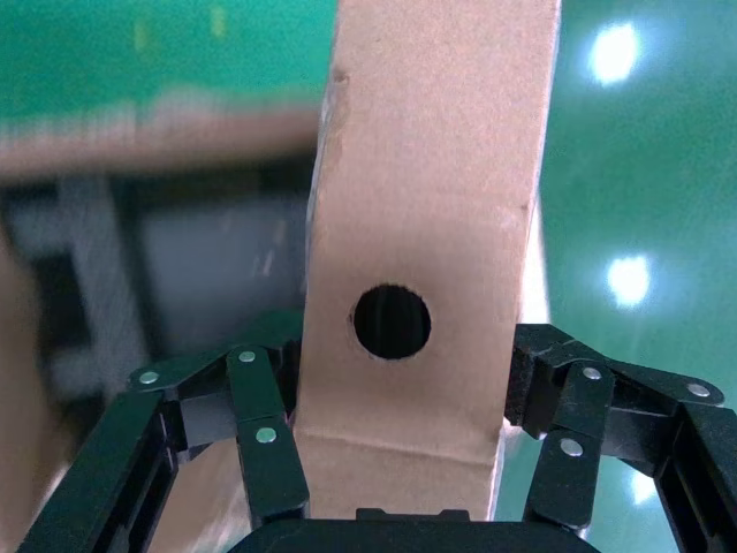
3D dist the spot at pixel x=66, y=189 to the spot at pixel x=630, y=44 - 66.4 cm
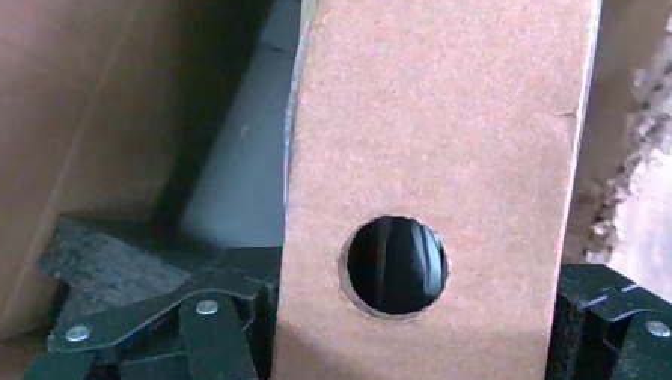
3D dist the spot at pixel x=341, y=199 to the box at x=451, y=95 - 2.7 cm
